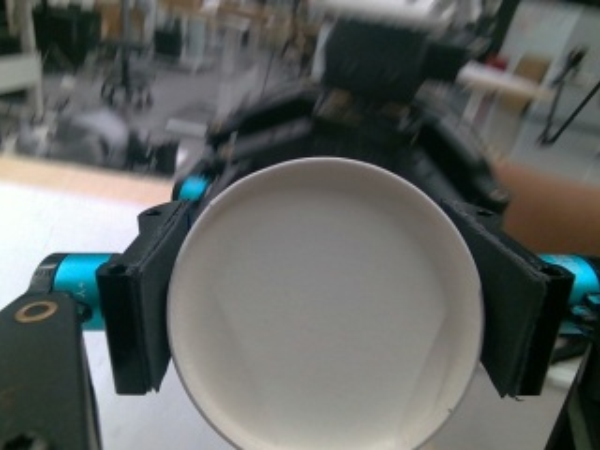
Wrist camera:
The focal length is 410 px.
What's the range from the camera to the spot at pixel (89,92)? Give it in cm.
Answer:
The camera is 280.4 centimeters from the spot at pixel (89,92).
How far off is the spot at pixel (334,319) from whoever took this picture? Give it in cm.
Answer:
The depth is 8.5 centimeters.
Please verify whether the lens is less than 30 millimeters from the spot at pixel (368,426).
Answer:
No
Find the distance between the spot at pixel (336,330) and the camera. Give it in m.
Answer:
0.085 meters.
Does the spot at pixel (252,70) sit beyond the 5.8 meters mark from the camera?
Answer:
No
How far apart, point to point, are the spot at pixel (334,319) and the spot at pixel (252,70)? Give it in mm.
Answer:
Just about 3276 millimeters.
